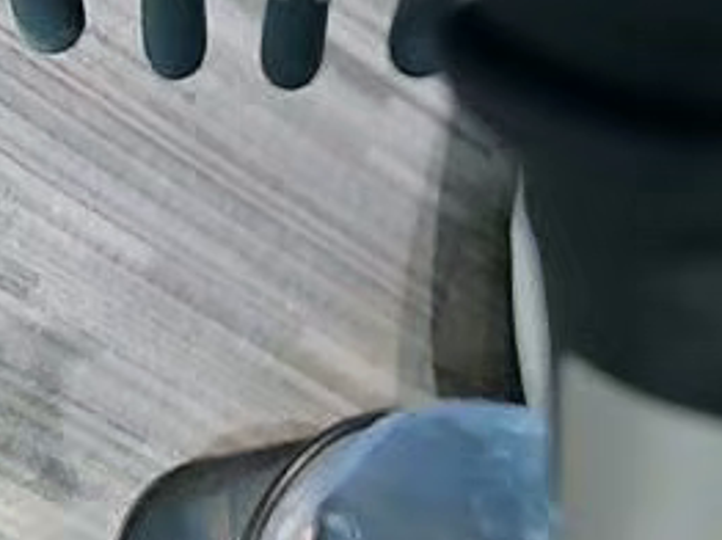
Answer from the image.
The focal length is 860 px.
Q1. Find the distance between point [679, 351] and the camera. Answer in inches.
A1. 2.5 inches.

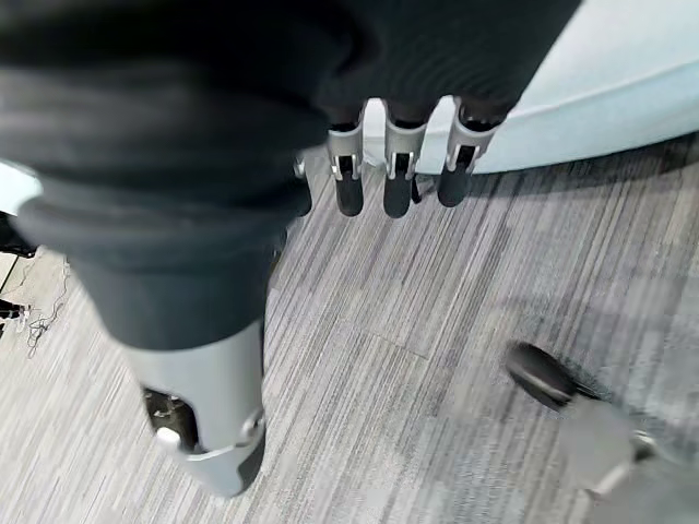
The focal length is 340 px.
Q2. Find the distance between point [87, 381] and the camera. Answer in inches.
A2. 66.5 inches.

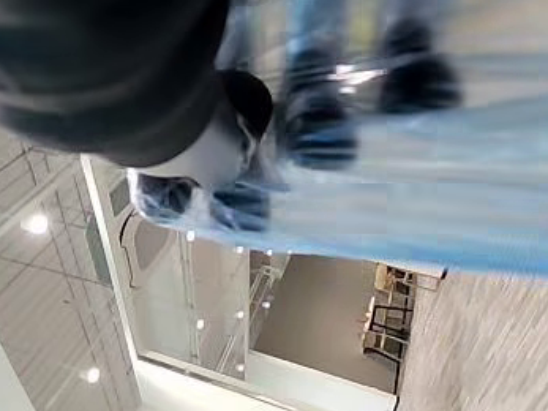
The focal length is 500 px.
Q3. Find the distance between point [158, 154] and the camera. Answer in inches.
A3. 3.3 inches.

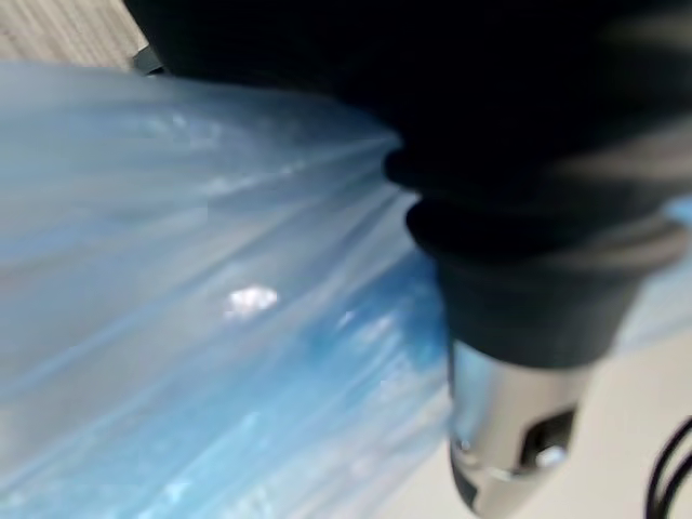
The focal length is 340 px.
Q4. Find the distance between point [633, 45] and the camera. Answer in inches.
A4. 4.8 inches.

